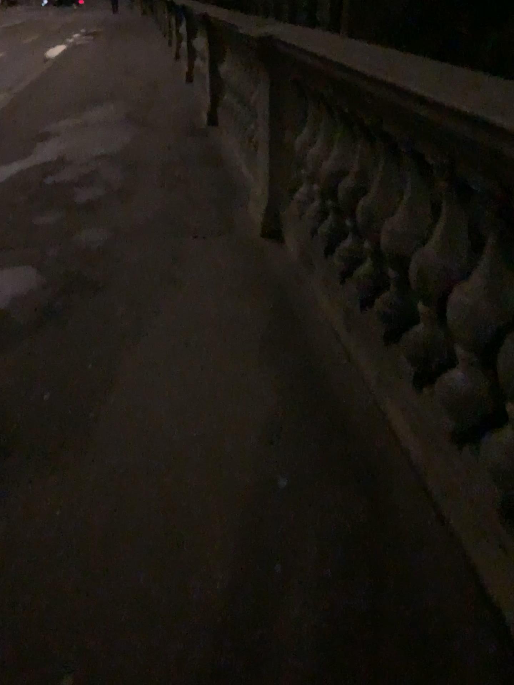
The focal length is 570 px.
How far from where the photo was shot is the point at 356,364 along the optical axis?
223 cm

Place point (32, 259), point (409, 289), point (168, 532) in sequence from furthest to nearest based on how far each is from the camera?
point (32, 259)
point (409, 289)
point (168, 532)

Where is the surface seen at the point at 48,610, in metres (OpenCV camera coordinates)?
(-0.50, 0.67, 1.39)

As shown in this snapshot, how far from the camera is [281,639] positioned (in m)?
1.32

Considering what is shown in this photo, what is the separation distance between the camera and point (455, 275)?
5.42ft

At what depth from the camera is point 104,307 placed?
2.72m

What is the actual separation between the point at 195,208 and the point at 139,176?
0.92m

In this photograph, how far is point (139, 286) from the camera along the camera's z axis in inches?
114

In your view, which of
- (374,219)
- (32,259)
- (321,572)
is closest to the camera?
(321,572)

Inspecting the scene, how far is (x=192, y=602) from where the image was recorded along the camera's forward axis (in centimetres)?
140

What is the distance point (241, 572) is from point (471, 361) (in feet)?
2.69

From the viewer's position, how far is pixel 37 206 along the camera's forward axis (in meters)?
4.02

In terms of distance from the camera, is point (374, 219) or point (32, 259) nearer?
point (374, 219)

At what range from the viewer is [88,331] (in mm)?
2527

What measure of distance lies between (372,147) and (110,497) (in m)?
1.56

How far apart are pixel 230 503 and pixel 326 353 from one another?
0.88 m

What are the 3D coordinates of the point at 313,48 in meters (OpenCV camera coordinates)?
(0.23, -1.15, 2.30)

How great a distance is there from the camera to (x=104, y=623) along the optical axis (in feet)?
4.45

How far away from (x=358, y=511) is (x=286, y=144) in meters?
2.18

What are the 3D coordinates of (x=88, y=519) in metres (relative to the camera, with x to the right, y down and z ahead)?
(-0.48, 0.52, 1.63)

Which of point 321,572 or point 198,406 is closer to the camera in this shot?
point 321,572

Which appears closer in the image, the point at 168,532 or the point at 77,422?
the point at 168,532

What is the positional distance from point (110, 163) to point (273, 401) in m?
3.58
